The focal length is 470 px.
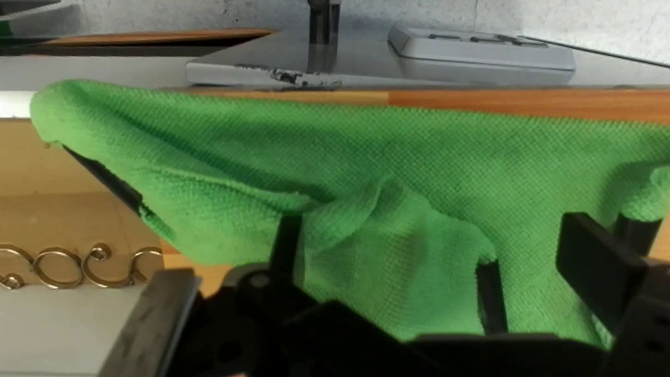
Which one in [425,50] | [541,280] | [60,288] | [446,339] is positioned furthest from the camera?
[60,288]

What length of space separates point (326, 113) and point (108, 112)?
0.093 m

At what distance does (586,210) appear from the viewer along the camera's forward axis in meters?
0.190

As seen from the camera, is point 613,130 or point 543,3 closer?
point 613,130

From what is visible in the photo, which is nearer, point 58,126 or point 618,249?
point 618,249

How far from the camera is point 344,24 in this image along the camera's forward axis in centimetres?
70.5

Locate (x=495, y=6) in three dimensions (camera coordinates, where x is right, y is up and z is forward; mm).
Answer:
(234, 265, 671)

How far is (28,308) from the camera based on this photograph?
0.341 meters

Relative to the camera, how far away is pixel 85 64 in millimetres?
318

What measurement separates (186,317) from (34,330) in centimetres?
27.9

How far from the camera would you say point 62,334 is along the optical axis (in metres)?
0.314

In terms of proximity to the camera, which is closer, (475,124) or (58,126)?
(475,124)

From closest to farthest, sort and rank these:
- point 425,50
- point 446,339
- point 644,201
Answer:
1. point 446,339
2. point 644,201
3. point 425,50

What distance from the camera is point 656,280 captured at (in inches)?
4.38

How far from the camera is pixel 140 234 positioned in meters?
0.344

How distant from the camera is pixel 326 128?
192mm

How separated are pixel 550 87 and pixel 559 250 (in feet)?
0.228

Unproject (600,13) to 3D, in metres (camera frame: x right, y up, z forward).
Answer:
(0.383, 0.252, 0.659)

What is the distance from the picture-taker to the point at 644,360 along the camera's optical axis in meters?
0.078

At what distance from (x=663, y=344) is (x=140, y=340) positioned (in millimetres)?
98

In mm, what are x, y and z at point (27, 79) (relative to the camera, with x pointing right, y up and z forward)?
(-165, 59, 261)

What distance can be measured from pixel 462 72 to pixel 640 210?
0.362ft

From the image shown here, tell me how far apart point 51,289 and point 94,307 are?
5.0 centimetres
